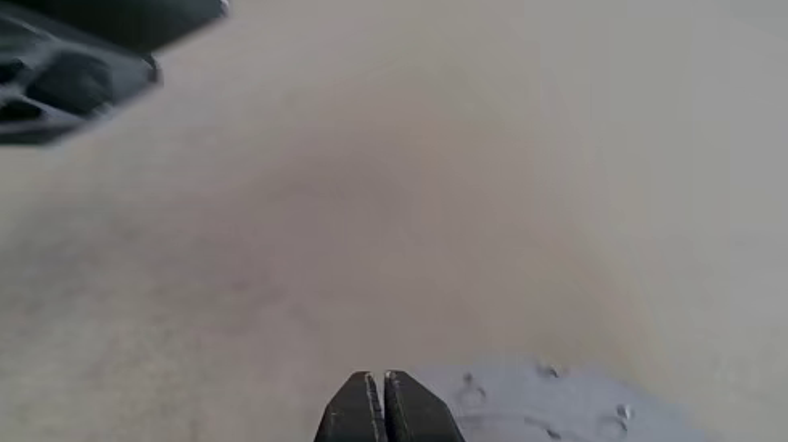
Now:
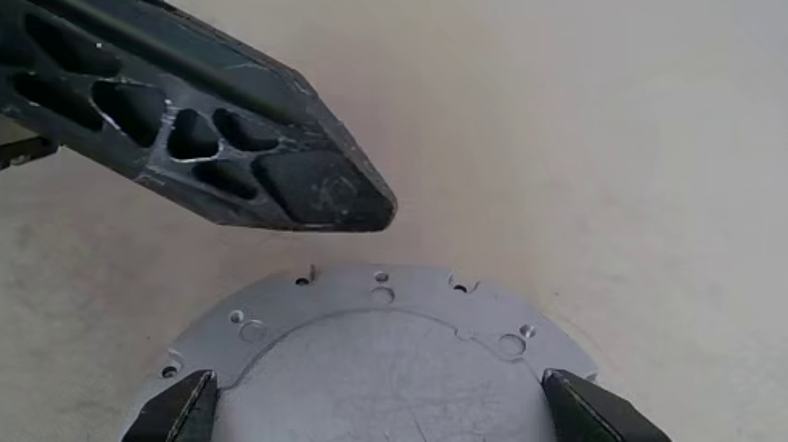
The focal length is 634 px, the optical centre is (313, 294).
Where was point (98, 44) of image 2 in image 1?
moved
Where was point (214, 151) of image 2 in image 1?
moved
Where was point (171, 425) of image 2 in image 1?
on the gripper
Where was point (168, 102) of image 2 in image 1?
moved
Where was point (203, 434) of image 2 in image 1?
on the gripper
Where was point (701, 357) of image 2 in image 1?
out of view
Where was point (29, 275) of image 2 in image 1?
out of view
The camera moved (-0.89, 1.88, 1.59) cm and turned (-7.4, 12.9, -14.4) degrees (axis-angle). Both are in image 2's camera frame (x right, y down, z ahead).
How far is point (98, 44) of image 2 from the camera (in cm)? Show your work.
Match in image 1: it moved, so can't triangulate
Depth ≈ 9.1 cm
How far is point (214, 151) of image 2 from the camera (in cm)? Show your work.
Match in image 1: it moved, so can't triangulate
Depth ≈ 9.7 cm
